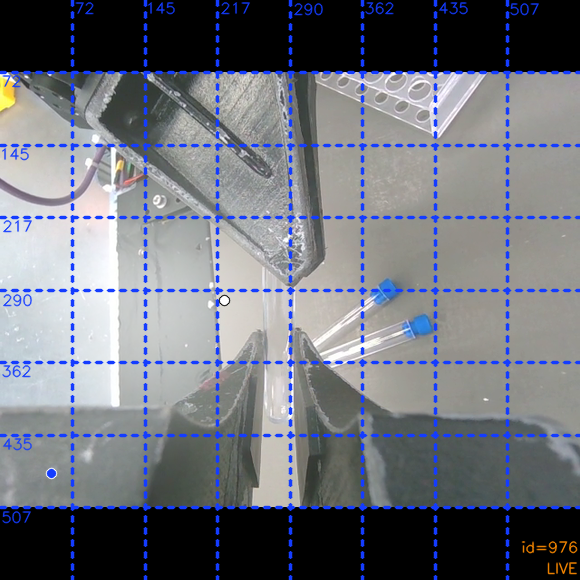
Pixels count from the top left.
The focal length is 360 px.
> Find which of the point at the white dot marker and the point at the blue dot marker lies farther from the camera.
the point at the white dot marker
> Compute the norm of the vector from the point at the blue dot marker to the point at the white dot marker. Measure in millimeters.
~280 millimeters
